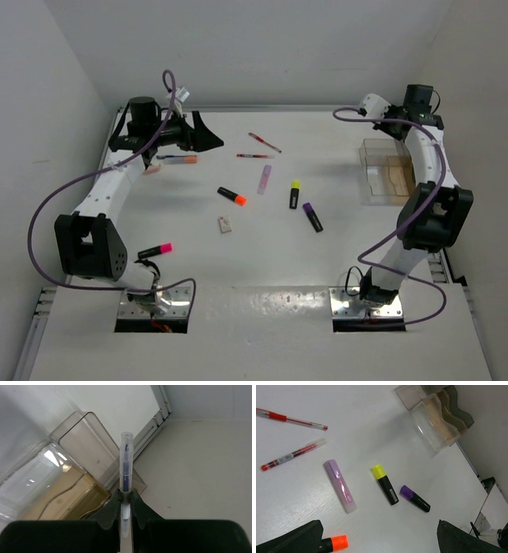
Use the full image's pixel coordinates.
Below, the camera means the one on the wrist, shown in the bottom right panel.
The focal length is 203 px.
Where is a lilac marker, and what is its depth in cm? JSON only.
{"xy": [340, 486], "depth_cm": 42.2}
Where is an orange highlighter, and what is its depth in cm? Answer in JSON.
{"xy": [336, 543], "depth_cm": 38.2}
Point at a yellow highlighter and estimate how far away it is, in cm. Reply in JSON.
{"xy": [385, 484], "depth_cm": 49.0}
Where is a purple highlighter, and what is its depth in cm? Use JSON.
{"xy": [414, 498], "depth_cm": 53.4}
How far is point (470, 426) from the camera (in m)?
0.714
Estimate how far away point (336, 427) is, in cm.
46.3
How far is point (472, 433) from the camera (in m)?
0.787
